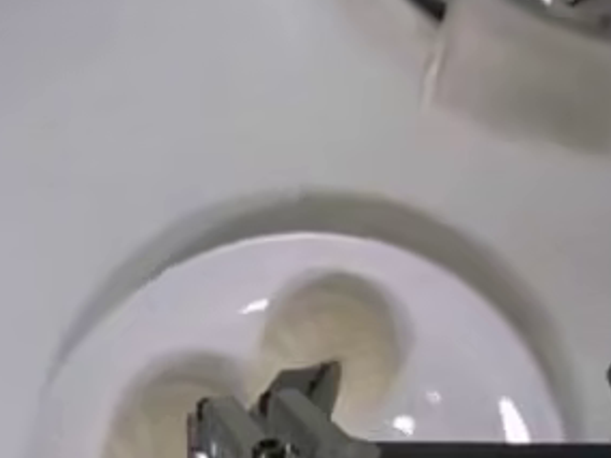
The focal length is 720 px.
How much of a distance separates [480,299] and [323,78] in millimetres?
164

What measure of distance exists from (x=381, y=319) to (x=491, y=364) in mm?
73

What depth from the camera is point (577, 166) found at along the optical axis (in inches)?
17.15

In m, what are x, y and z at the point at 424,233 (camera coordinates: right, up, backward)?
(0.075, -0.003, -0.438)

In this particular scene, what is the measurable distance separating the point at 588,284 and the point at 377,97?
0.179 meters

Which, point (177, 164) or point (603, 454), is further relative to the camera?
point (177, 164)

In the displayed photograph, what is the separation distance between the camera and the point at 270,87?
44.0 centimetres

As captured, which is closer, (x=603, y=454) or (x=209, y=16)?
(x=603, y=454)

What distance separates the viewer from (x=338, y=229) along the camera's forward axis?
0.439 meters

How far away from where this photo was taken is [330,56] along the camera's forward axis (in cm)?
43.9

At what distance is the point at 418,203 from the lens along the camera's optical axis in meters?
0.438

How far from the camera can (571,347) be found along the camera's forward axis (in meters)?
0.435

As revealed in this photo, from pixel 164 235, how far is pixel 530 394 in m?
0.239

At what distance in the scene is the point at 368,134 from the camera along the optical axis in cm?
43.8

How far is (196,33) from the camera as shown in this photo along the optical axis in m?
0.441

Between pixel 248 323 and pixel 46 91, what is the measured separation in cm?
17.7

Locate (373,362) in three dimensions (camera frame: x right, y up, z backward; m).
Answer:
(0.042, -0.080, -0.431)

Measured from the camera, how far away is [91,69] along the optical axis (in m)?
0.442

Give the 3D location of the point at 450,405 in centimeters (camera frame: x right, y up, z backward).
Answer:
(8.9, -10.8, -43.1)

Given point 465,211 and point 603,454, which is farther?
point 465,211

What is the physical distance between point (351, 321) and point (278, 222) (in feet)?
0.242
